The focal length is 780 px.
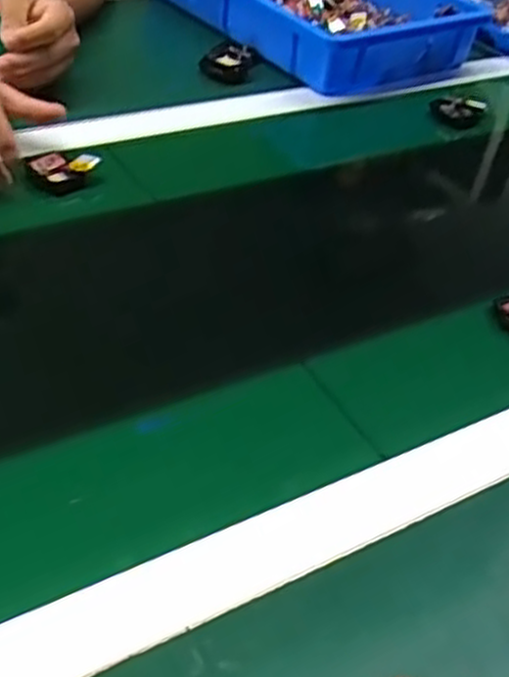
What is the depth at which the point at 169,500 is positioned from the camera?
452 millimetres

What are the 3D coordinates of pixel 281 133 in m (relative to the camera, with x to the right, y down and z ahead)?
(0.028, -0.215, 0.841)

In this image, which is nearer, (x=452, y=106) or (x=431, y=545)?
(x=431, y=545)

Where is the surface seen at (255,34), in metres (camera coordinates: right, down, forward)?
(0.001, -0.323, 0.861)

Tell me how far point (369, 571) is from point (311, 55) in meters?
0.578

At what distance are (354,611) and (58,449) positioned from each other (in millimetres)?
195

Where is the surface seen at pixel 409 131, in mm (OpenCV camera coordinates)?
(160, -213, 835)

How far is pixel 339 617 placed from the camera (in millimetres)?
368

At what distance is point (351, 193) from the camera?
1.678m

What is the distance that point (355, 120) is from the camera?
0.837m

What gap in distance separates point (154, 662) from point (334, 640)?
85mm

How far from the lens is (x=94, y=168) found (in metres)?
0.638

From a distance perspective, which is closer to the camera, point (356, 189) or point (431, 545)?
point (431, 545)

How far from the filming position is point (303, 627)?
1.198 ft

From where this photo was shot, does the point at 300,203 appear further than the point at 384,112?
Yes

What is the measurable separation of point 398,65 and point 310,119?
0.113m

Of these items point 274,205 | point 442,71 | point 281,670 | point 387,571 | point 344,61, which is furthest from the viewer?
point 274,205

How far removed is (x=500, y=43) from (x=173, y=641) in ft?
2.836

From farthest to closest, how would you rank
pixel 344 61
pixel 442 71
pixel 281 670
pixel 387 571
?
1. pixel 442 71
2. pixel 344 61
3. pixel 387 571
4. pixel 281 670

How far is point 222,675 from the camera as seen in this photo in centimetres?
34.3

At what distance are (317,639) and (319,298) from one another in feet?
4.963

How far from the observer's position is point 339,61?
0.797 m

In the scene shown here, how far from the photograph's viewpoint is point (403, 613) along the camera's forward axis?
368 mm
